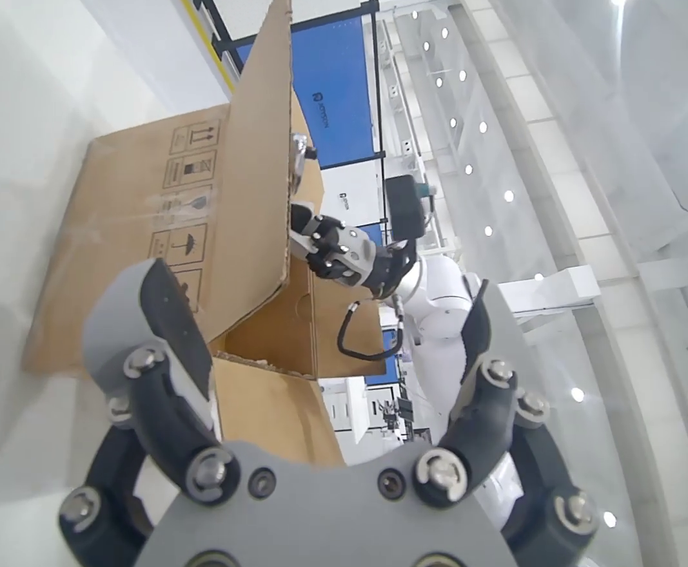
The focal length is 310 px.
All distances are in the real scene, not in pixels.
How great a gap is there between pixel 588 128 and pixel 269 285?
6.067 meters

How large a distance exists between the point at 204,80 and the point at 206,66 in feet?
0.454

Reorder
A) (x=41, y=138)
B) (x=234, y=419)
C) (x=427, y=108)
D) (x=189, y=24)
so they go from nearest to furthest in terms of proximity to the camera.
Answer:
(x=234, y=419)
(x=41, y=138)
(x=189, y=24)
(x=427, y=108)

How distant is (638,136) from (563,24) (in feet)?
6.915

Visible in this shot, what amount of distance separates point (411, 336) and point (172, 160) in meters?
0.364

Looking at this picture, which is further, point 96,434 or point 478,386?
point 96,434

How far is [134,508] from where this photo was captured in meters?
0.071

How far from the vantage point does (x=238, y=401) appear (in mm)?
212

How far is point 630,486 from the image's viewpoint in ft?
14.790

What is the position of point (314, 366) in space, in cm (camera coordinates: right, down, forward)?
(-4.6, 12.9, 48.6)

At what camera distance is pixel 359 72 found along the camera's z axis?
229.0 centimetres

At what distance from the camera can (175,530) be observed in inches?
2.10

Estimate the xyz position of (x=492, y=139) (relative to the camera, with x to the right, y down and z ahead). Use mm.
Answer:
(2764, -2675, 5645)

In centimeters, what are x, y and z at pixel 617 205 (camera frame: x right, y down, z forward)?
(389.8, -110.0, 432.0)

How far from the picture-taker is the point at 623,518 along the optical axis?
180.45 inches

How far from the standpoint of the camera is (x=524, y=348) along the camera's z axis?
0.094 metres

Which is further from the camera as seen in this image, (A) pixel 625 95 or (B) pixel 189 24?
(A) pixel 625 95

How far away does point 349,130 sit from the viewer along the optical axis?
2.788 m

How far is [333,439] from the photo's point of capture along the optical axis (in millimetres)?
397

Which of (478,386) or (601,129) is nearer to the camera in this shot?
(478,386)

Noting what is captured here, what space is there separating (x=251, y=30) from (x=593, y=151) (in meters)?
5.012

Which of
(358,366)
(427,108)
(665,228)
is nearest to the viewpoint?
(358,366)

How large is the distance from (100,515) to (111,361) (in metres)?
0.034
